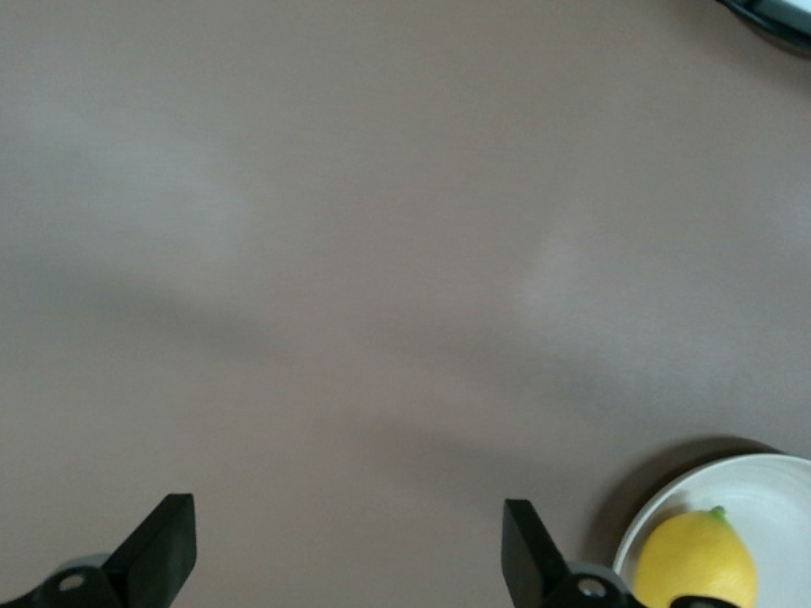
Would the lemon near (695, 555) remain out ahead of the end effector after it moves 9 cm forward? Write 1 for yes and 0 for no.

1

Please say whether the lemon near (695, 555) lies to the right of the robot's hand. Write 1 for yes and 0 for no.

1

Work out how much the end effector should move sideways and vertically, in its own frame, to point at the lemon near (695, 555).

20.3 cm right / 9.3 cm down

